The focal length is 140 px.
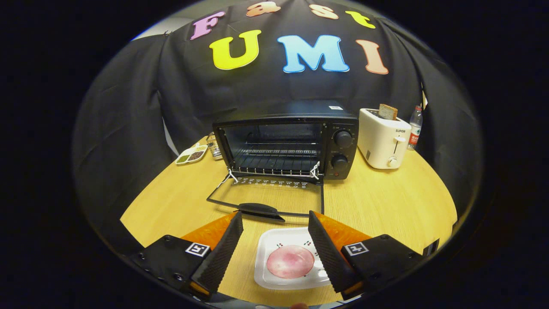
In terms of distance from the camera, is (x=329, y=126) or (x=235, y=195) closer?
(x=329, y=126)

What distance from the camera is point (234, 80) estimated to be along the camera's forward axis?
655 millimetres

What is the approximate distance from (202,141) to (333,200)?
73.4 centimetres

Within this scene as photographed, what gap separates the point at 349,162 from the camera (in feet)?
0.987

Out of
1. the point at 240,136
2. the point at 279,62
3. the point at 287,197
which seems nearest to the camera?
the point at 287,197

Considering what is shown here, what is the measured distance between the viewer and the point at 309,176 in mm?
319

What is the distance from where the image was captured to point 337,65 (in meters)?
0.523

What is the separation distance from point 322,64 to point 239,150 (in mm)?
648

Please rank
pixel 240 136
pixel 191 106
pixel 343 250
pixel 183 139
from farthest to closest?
pixel 183 139 → pixel 191 106 → pixel 240 136 → pixel 343 250

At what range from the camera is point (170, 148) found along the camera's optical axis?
2.857 feet

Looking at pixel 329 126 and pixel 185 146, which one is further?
pixel 185 146

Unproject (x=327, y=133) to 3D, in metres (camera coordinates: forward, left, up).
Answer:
(0.278, -0.102, 0.064)

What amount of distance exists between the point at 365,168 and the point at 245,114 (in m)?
0.388

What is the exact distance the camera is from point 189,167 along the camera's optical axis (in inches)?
19.84

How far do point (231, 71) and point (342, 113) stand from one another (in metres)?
0.712

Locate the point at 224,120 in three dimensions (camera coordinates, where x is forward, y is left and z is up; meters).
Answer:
(0.326, 0.137, 0.115)

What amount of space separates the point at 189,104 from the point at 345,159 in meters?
1.005

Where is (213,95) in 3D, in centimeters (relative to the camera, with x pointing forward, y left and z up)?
(72.1, 39.9, 45.6)

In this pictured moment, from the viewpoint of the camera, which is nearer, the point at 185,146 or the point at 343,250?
the point at 343,250

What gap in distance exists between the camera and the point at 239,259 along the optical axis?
200 millimetres

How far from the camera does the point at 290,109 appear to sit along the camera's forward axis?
1.113 ft

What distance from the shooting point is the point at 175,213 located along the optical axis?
0.306 metres

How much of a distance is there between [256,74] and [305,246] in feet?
2.778
